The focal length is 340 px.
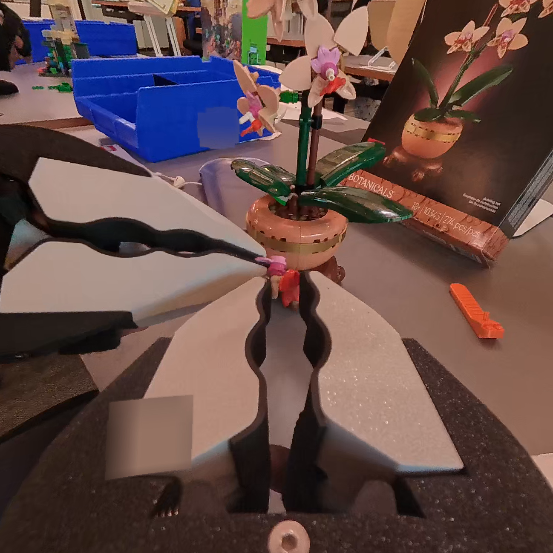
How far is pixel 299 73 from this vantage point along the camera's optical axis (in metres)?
0.20

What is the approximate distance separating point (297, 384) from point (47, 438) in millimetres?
267

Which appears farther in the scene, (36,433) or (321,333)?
(36,433)

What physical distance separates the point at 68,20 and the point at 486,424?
1374 mm

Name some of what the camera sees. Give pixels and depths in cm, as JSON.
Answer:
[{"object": "orange brick separator", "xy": [475, 316], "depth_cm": 27.8}]

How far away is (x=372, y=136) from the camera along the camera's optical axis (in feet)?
1.34

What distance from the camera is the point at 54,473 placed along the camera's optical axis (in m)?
0.06

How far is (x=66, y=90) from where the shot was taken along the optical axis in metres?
0.90

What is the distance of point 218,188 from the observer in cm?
45.6

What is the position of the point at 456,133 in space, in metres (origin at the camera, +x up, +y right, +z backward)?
(0.137, 0.177, -0.342)

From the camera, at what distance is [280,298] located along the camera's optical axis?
0.30 metres

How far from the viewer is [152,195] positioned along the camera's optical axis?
0.14 meters

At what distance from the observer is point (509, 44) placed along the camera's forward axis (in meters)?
0.32

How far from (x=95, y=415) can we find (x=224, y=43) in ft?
3.91

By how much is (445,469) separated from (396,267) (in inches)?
12.15

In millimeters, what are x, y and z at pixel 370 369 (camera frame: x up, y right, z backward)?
(-23, 23, -81)

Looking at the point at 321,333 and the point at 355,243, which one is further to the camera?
the point at 355,243
